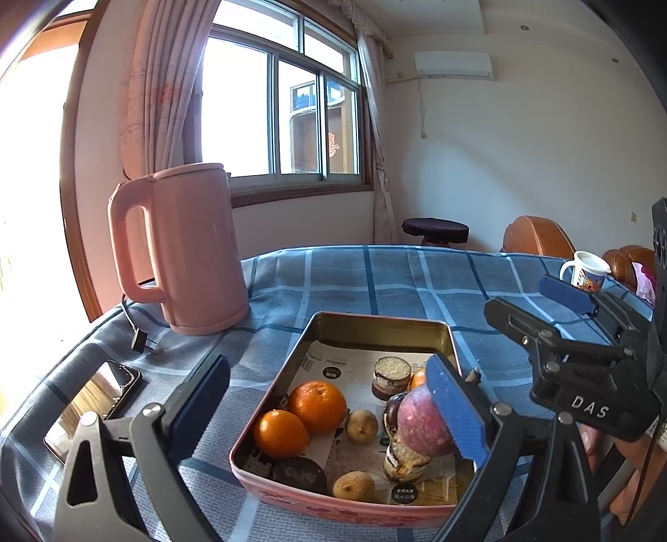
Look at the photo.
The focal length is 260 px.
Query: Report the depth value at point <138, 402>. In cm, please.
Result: 19.3 centimetres
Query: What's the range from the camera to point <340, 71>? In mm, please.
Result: 1768 millimetres
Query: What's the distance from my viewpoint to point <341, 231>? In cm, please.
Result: 200.6 centimetres
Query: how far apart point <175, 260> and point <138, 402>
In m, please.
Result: 0.181 metres
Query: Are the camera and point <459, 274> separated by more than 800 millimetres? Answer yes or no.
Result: no
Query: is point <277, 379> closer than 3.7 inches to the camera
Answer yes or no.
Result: no
